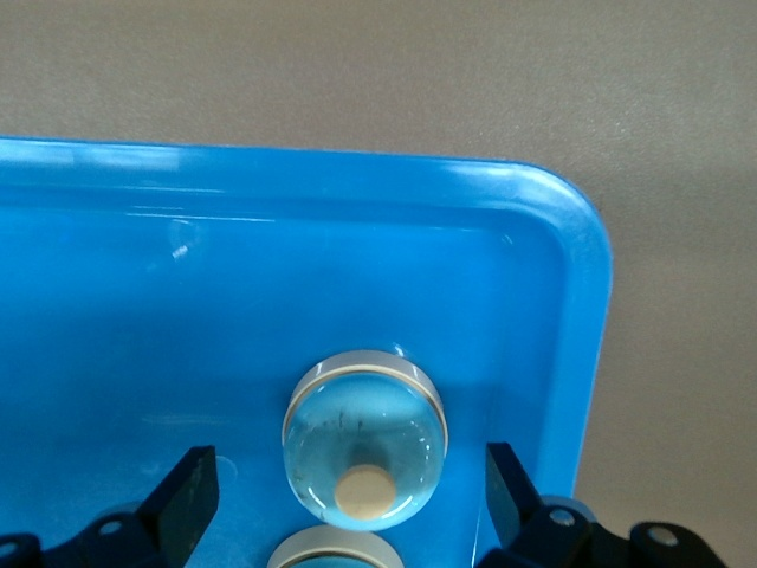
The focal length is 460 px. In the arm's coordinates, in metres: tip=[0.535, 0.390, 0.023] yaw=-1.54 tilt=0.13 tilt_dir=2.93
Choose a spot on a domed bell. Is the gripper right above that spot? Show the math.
Domed bell: pixel (364, 437)
Going straight down, the gripper lands at: (351, 452)
Error right in the picture ≈ 0.005 m
Error up in the picture ≈ 0.013 m
Picture right, in the arm's axes = (cos(yaw), sin(yaw)) = (cos(-1.54), sin(-1.54)) = (0.031, -1.000)
Picture up, in the arm's axes = (-sin(yaw), cos(yaw)) = (1.000, 0.031)
Move = error right × picture right + error up × picture up = 0.005 × (0.031, -1.000) + 0.013 × (1.000, 0.031) = (0.013, -0.005) m
Target = tip + move = (0.535, 0.390) + (0.013, -0.005) = (0.548, 0.385) m
Distance to move = √(0.013² + (-0.005)²) = 0.014 m
Lined up (within 0.02 m)? 0.014 < 0.02, so yes
